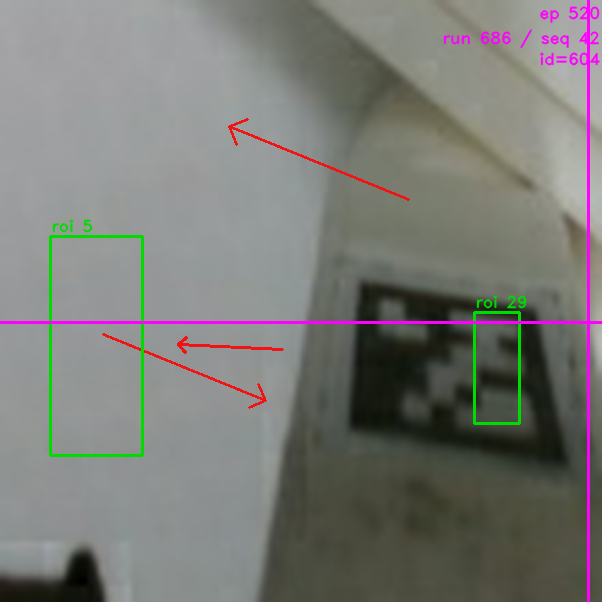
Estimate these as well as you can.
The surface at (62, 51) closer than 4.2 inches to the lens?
no
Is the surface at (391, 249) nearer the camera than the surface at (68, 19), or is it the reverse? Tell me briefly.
I'd say the surface at (391, 249).
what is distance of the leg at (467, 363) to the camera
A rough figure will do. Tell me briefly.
The camera is 3 inches from the leg at (467, 363).
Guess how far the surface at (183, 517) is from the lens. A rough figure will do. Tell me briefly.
Roughly 6 inches from the viewpoint.
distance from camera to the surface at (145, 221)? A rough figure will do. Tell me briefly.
The camera is 6 inches from the surface at (145, 221).
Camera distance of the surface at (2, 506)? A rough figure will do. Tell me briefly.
7 inches.
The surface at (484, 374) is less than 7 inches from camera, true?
yes
